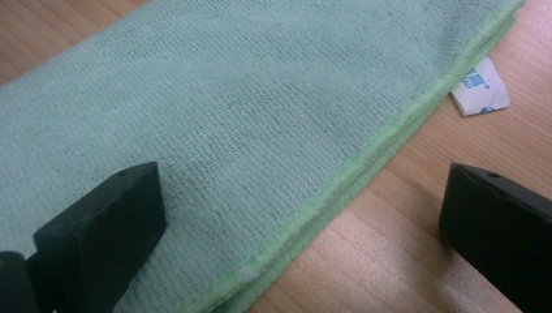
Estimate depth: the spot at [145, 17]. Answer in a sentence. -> The distance between the lens and the spot at [145, 17] is 11.8 centimeters.
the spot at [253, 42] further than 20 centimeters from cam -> no
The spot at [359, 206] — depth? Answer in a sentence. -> The image puts the spot at [359, 206] at a depth of 9.8 centimeters.
